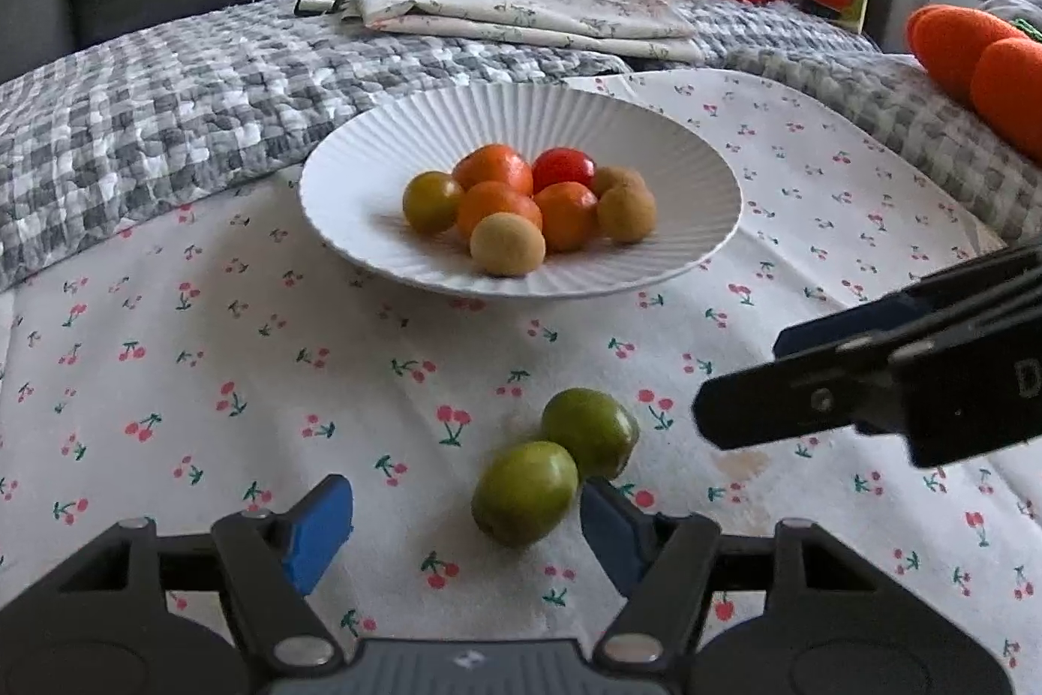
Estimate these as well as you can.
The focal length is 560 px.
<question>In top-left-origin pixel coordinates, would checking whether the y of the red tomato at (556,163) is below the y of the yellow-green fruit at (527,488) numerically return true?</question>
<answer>Yes.</answer>
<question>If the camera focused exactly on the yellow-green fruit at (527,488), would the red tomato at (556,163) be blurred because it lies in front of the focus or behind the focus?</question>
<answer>Behind the focus.</answer>
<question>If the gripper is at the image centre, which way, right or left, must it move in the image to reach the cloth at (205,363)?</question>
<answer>Left.</answer>
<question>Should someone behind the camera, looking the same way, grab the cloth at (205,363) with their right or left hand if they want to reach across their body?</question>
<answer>Right.</answer>
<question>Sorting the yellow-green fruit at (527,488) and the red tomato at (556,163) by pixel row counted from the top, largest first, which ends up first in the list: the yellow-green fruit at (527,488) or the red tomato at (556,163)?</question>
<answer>The yellow-green fruit.</answer>
